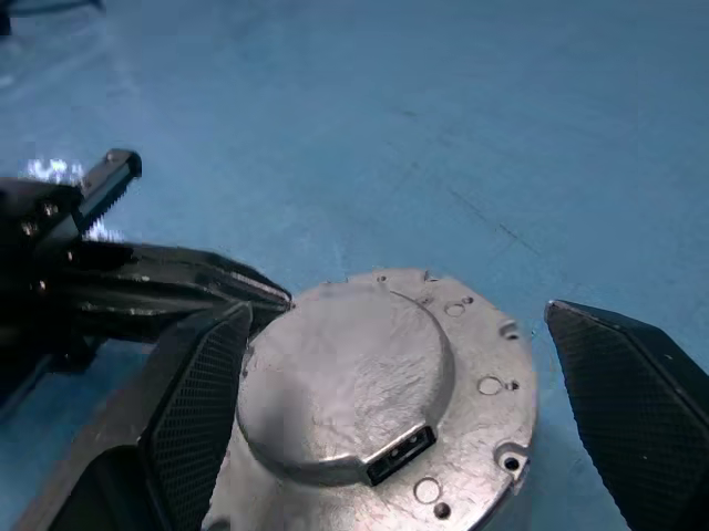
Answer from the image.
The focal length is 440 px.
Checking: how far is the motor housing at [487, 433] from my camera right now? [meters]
0.106
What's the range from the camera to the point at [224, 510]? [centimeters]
10.9
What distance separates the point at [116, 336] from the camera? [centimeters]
13.6
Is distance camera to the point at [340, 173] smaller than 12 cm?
nope
